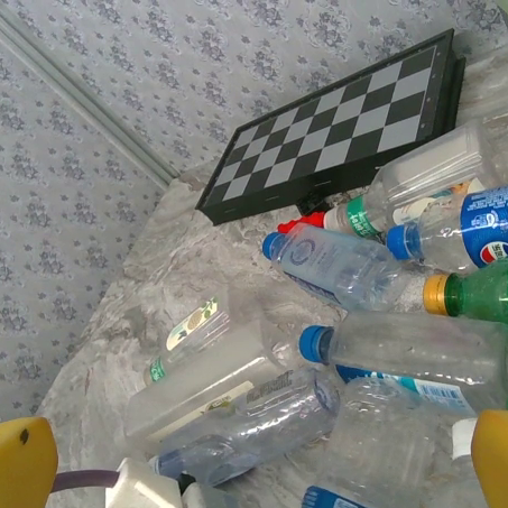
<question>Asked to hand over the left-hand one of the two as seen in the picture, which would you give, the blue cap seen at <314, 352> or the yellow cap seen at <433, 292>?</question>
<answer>the blue cap</answer>
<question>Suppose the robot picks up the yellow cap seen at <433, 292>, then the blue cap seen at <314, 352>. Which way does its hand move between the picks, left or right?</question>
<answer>left</answer>
